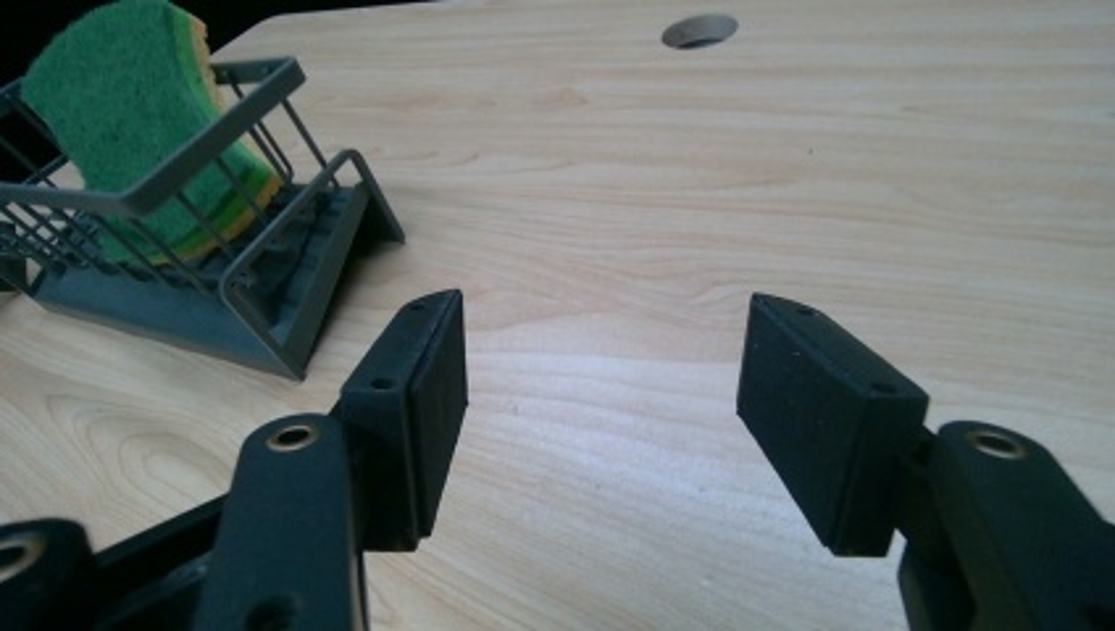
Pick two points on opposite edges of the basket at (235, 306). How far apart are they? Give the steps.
Actual size ≈ 13.7 cm
Edge pixels: (159, 338), (237, 65)
Size in the image = √((237 - 159)² + (338 - 65)²) = 284 px
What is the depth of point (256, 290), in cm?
25.0
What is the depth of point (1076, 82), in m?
0.261
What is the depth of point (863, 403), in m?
0.070
